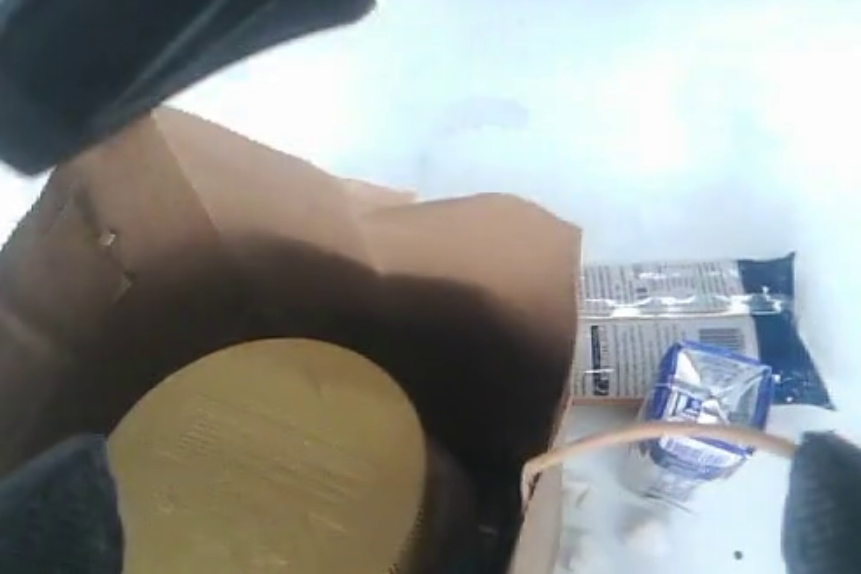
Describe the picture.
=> A gripper hovers over an open brown paper bag holding a round yellowish item, with two plastic-wrapped packages on the white surface beside it.
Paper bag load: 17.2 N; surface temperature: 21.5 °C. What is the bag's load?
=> 17.2 N
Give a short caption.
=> Open paper bag beside packaged goods
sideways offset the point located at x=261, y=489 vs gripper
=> 4.8 centimetres left
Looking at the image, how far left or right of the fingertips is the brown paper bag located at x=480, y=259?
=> 1.0 centimetres right
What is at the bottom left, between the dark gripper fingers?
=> It is a round, yellowish lid or container top.
